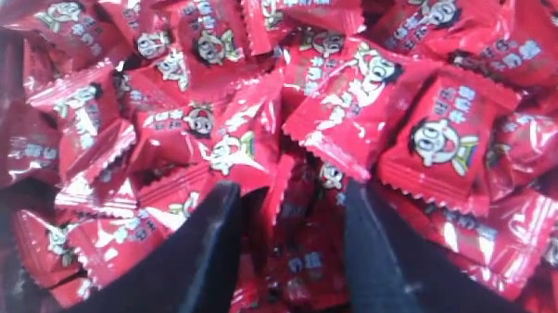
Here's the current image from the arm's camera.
Is the bright red candy seen at (365,97) higher or lower than the gripper's aim point in the wrist camera, and by what distance?
(A) 2.6 cm down
(B) 2.6 cm up

B

The bright red candy seen at (365,97) sits on which side of the fingers, left or right?
(A) left
(B) right

B

How far forward, along the gripper's axis, is the bright red candy seen at (365,97) from the tips of the jaws?

1.6 cm

